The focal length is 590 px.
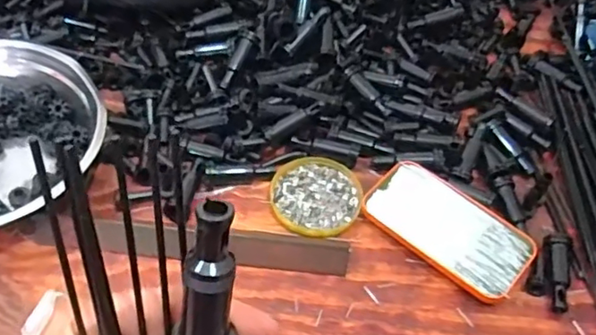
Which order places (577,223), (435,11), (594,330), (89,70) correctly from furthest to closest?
(435,11)
(89,70)
(577,223)
(594,330)

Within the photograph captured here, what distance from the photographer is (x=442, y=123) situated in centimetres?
58.8

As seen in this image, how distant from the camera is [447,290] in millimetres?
496

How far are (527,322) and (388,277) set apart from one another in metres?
0.117

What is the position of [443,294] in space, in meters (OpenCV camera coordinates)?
(0.123, 0.107, 0.495)

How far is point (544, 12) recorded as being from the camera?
2.456 feet

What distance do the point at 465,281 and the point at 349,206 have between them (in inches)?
4.76

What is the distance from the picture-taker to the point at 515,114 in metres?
0.596

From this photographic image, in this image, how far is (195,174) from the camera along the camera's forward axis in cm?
54.5

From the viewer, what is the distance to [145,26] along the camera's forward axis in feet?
2.166

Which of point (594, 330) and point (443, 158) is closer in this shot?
point (594, 330)

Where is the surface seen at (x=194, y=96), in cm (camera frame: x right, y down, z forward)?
(-10.7, -7.4, 60.8)

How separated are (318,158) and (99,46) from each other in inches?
11.12

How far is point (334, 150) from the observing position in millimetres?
567

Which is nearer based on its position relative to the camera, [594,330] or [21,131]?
[594,330]

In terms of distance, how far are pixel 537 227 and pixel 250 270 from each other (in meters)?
0.268

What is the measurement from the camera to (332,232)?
52.3 cm

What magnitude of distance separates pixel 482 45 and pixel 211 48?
32.2cm

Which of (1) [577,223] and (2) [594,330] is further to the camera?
(1) [577,223]

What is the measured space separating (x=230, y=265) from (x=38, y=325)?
89 mm

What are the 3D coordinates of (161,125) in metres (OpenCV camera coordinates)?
(-0.136, -0.041, 0.583)

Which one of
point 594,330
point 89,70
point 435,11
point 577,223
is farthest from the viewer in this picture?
point 435,11

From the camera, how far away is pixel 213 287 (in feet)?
0.688
